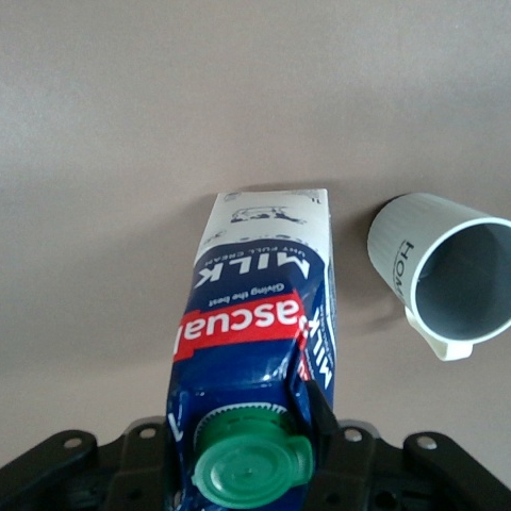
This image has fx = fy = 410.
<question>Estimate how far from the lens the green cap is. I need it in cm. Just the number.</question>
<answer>12.2</answer>
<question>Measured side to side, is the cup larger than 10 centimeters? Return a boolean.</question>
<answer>False</answer>
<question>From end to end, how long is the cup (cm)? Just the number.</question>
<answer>11.6</answer>
